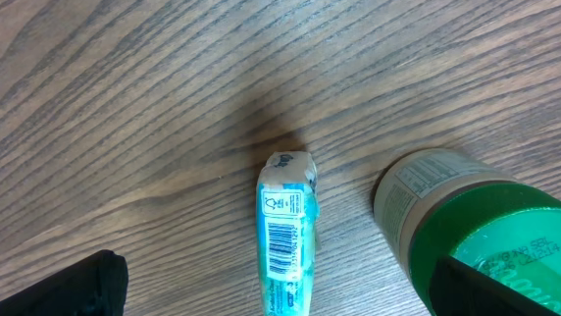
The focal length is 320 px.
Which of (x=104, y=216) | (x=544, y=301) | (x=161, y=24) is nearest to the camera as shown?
(x=544, y=301)

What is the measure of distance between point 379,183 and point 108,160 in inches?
6.47

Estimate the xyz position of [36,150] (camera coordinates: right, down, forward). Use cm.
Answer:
(-14.8, -0.4, 19.0)

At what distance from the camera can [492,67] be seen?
17.3 cm

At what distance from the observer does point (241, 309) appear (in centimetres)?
21.8

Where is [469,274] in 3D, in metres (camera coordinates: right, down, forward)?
(0.047, 0.029, 0.080)

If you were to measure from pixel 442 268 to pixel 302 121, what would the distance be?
0.111 meters

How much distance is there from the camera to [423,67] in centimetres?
17.4

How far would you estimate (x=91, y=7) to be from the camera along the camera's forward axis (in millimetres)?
168

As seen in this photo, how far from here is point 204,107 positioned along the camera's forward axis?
0.596ft

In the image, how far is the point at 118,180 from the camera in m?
0.194

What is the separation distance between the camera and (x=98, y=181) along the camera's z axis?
0.638 feet

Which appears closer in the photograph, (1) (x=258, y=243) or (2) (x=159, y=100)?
(1) (x=258, y=243)

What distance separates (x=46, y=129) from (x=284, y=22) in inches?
6.03

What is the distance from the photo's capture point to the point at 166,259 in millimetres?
209

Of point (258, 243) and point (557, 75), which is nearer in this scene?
point (258, 243)

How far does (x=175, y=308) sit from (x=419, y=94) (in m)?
0.210

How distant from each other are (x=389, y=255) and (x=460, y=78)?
115 millimetres

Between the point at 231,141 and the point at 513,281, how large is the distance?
0.143m

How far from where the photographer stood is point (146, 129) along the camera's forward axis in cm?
18.5

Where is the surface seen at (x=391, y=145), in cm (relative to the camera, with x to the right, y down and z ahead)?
(6.5, -0.7, 18.6)

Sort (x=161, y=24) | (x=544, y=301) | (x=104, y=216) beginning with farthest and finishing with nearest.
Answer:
1. (x=104, y=216)
2. (x=161, y=24)
3. (x=544, y=301)
